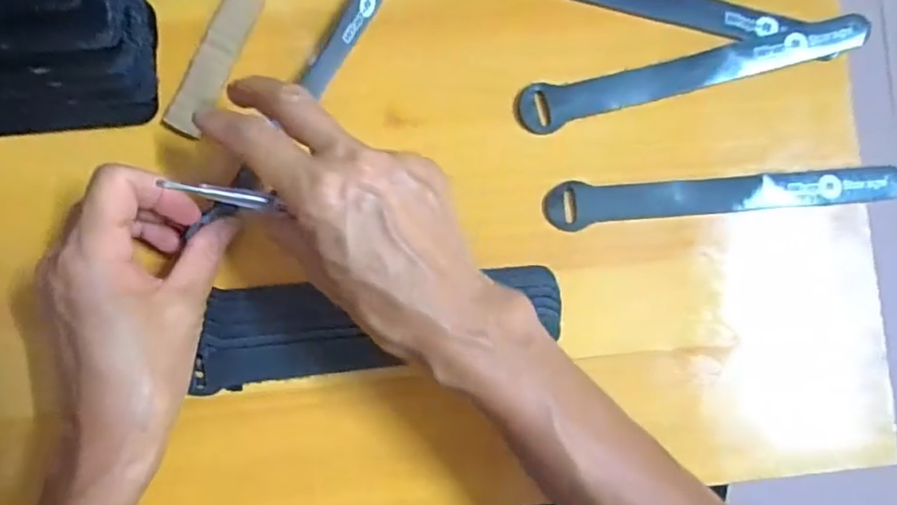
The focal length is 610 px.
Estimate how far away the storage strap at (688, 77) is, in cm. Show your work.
Edges: (515, 115), (868, 36)
Physical size ~ 20.2 cm
Size in the image = sqrt((868 - 515)**2 + (115 - 36)**2) = 362 px
Depth = focal length * physical size / size in the image = 610 * 20.2 / 362 = 34.0 cm
